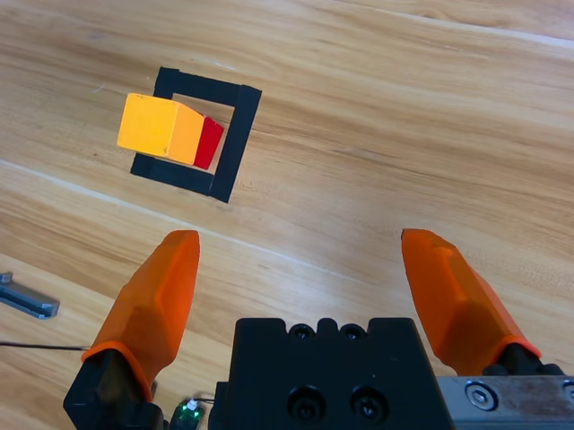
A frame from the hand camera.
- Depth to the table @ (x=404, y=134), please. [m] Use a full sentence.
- Seen from the camera, the table @ (x=404, y=134) lies at a depth of 0.280m.
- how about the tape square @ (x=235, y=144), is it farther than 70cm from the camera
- no
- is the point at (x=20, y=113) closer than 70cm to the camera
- yes
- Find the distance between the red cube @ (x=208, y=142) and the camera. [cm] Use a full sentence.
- In this image, the depth of the red cube @ (x=208, y=142) is roughly 28.8cm.
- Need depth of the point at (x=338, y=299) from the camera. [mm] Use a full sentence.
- From where the picture was taken, the point at (x=338, y=299) is about 289mm away.
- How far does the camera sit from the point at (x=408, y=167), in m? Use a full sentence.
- The camera sees the point at (x=408, y=167) at a depth of 0.279m.
